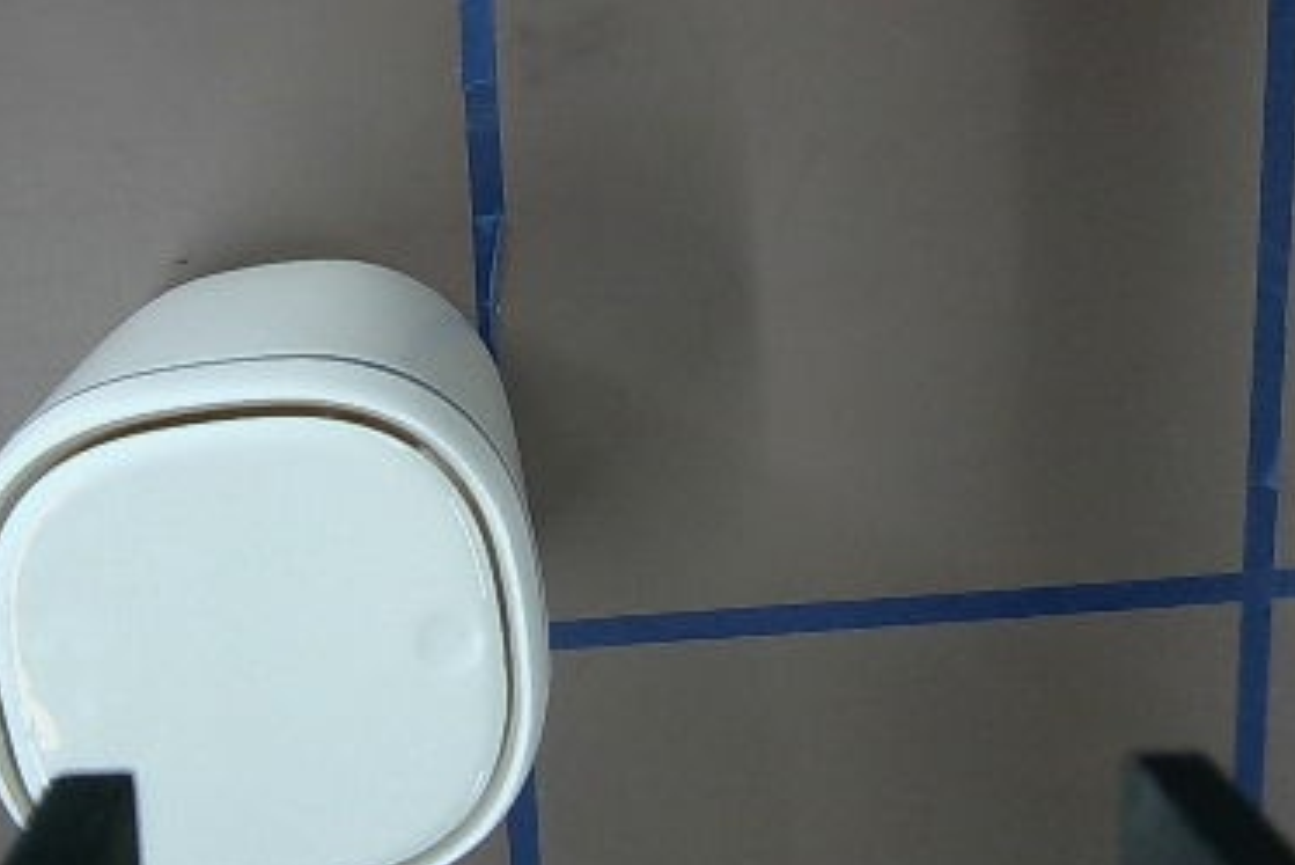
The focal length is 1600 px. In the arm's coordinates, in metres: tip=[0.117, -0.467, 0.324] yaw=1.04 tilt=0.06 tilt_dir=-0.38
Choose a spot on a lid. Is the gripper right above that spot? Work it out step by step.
Lid: pixel (241, 606)
Where the gripper would land: (534, 246)
Error right in the image: about -0.068 m
Error up in the image: about -0.054 m
Image right, in the arm's axes = (cos(yaw), sin(yaw)) = (cos(1.04), sin(1.04)) = (0.506, 0.862)
Image up, in the arm's axes = (-sin(yaw), cos(yaw)) = (-0.862, 0.506)
Move = error right * image right + error up * image up = -0.068 * (0.506, 0.862) + (-0.054) * (-0.862, 0.506) = (0.012, -0.086) m
Target = tip + move = (0.117, -0.467) + (0.012, -0.086) = (0.129, -0.553) m
Distance to move = sqrt(0.012^2 + (-0.086)^2) = 0.087 m
Lined up (within 0.02 m)? 0.087 >= 0.02, so no
